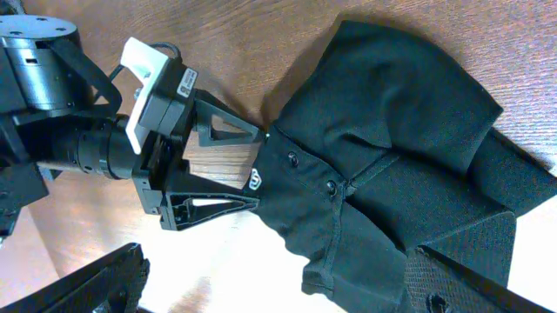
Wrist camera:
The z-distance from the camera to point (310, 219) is 0.252 m.
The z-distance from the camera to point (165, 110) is 0.195 m.
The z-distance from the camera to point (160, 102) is 0.190 m.
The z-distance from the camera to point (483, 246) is 0.186 m.
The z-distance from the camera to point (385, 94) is 0.200 m.
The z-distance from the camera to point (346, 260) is 0.239 m.
